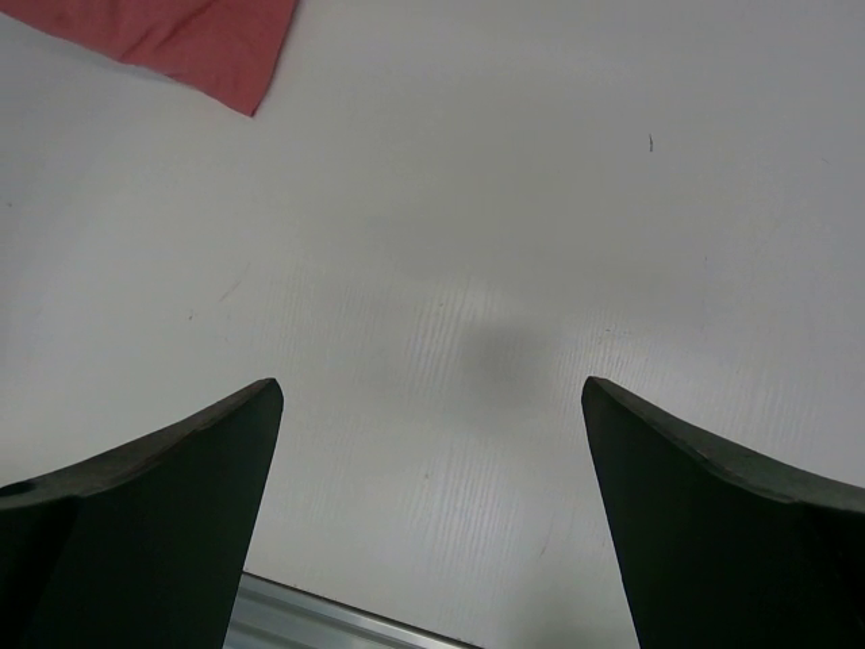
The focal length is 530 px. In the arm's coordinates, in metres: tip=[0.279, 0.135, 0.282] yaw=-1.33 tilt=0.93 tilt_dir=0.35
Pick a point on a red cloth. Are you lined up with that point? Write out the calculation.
Red cloth: at (218, 46)
Spot straight below the gripper: (484, 366)
Offset right in the picture ≈ -0.221 m
Offset up in the picture ≈ 0.270 m
Picture right, in the arm's axes = (cos(yaw), sin(yaw)) = (cos(-1.33), sin(-1.33)) = (0.238, -0.971)
Picture up, in the arm's axes = (-sin(yaw), cos(yaw)) = (0.971, 0.238)
Move = offset right × picture right + offset up × picture up = -0.221 × (0.238, -0.971) + 0.270 × (0.971, 0.238) = (0.210, 0.279) m
Target = tip + move = (0.279, 0.135) + (0.210, 0.279) = (0.489, 0.414) m
Length of the move = √(0.210² + 0.279²) = 0.349 m
Lined up (within 0.02 m)? 0.349 ≥ 0.02, so no
